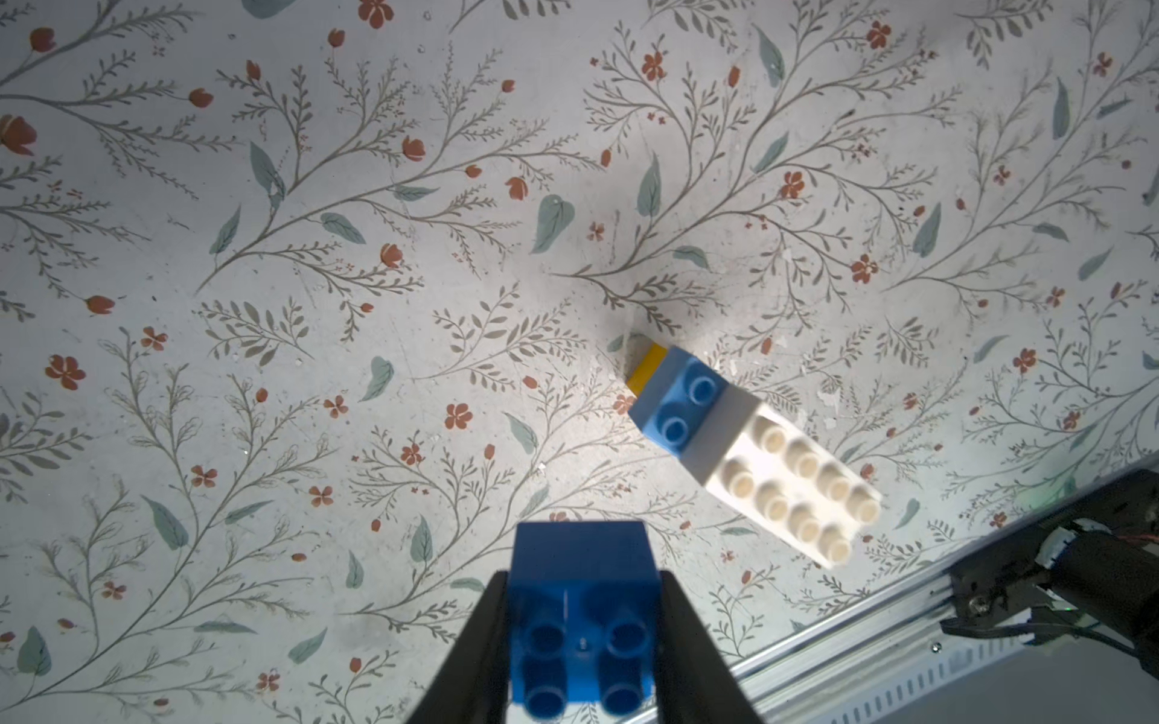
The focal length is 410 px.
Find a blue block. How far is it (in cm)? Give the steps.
Pixel: (585, 577)
Endpoints: (510, 620), (657, 619)
Apparent size = sqrt((657 - 510)^2 + (620 - 619)^2) = 147 px
Physical size: about 2.9 cm
Distance from the camera = focal length * physical size / apparent size = 410 * 2.9 / 147 = 8.1 cm
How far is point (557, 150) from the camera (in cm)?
22.4
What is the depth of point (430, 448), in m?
0.250
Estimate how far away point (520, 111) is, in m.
0.217
